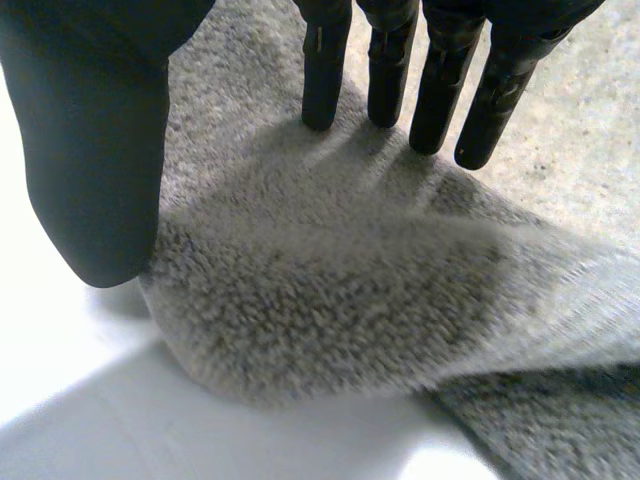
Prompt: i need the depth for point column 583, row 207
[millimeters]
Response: It's about 552 mm away.

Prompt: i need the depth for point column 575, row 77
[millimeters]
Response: It's about 530 mm away.

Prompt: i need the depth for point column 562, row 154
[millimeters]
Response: It's about 553 mm away.

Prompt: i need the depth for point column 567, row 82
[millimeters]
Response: It's about 535 mm away.

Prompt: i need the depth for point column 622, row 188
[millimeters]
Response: It's about 529 mm away.

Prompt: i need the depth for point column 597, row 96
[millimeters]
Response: It's about 523 mm away.

